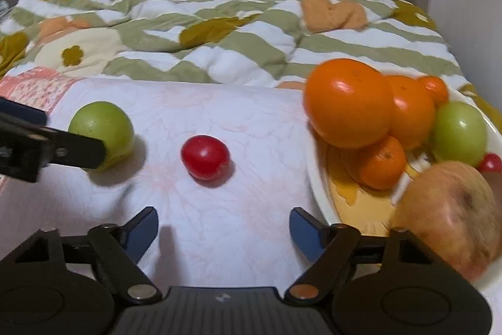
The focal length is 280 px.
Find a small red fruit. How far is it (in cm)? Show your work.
Position in the image: (204, 154)
Endpoints: (188, 139), (222, 173)
Size in the image = √((222 − 188)² + (173 − 139)²) = 48 px
True size ≈ 3.4 cm
Depth = focal length × true size / size in the image = 280 × 3.4 / 48 = 19.8 cm
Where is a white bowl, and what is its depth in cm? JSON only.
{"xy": [317, 170], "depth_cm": 15.2}
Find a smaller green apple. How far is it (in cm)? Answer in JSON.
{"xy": [99, 119], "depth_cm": 17.6}
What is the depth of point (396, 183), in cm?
15.7
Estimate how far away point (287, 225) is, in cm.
16.9
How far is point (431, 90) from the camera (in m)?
0.18
